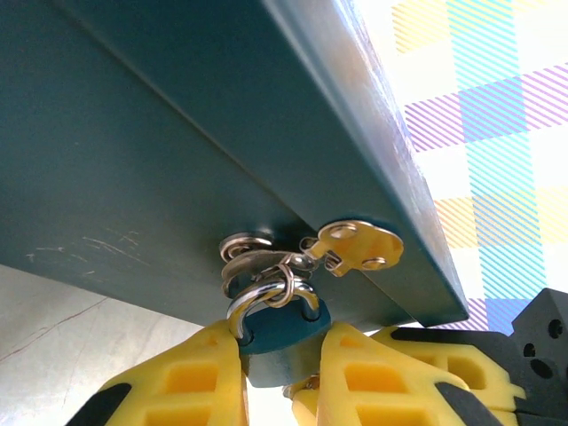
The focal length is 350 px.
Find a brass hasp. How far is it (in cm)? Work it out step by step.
Location: (355, 243)
Edge pixels: (305, 254), (400, 238)
Apparent size = √((400 − 305)² + (254 − 238)²) = 96 px
Actual size ≈ 1.9 cm
Distance from the camera = focal length × actual size / apparent size = 350 × 1.9 / 96 = 6.9 cm
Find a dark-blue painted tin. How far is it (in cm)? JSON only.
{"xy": [177, 133], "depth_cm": 5.4}
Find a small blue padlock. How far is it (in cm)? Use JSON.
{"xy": [280, 329], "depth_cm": 8.3}
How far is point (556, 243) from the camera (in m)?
0.53
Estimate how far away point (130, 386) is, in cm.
6.2
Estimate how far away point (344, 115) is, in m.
0.05
